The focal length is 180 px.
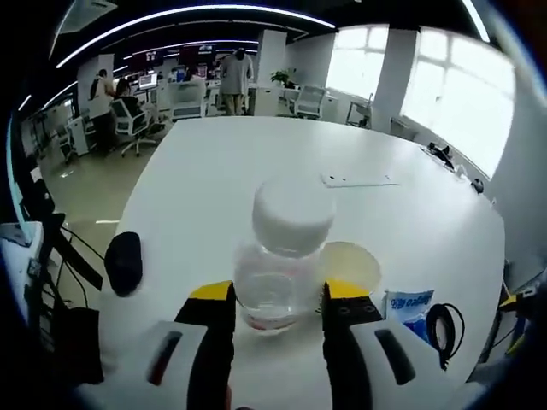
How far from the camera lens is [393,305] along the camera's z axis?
0.594 feet

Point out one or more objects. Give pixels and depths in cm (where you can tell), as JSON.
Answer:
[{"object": "cable coil", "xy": [444, 330]}, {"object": "blue packet", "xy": [408, 306], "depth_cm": 17.8}, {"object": "white table", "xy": [256, 161], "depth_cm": 45.0}, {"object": "black mouse", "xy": [125, 261]}, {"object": "clear plastic bottle", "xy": [282, 273]}, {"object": "paper cup", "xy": [352, 265], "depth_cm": 16.5}]

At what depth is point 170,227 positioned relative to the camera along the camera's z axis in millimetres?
255

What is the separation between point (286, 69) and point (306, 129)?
5.472 metres

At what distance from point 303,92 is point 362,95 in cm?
135.5

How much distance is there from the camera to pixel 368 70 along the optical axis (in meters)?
2.507

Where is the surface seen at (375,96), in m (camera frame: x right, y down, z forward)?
(1.735, -1.925, 2.484)

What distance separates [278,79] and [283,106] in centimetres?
61.6

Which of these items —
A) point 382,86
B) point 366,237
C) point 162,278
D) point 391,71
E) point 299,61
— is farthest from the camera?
point 299,61

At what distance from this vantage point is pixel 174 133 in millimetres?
567

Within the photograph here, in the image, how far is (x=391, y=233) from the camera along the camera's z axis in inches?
12.32

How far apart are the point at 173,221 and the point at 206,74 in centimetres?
307.7

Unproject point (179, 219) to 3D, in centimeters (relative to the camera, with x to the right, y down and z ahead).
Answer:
(-17.0, 2.6, 27.1)

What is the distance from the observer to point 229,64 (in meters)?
1.839

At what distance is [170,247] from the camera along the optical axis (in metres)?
0.228

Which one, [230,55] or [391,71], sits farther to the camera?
[391,71]

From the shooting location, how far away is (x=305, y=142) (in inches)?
23.98

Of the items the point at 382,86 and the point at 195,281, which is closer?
the point at 195,281
